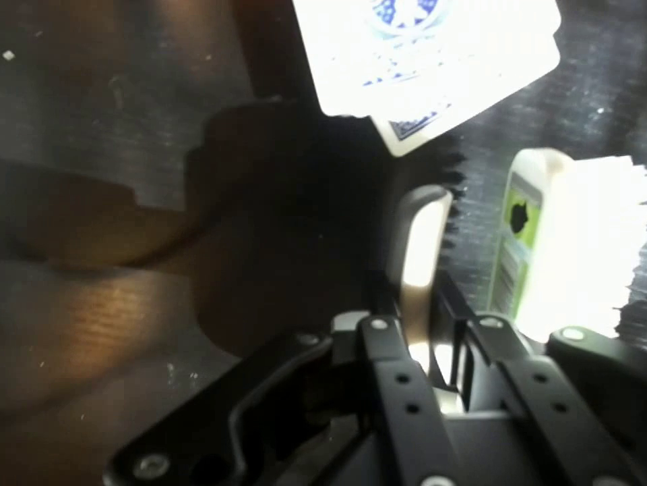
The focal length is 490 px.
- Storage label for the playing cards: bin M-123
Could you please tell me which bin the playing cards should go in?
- The playing cards should go in bin M-123.
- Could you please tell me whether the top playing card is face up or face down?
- Face down
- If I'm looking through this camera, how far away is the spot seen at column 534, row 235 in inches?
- 6.0 in
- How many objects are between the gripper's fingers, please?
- There is one object between the gripper's fingers.
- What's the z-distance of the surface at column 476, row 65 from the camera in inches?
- 6.6 in
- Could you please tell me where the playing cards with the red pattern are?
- The pattern on the playing cards at the top of the photo is actually blue, not red.
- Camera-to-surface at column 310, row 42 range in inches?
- 6.3 in
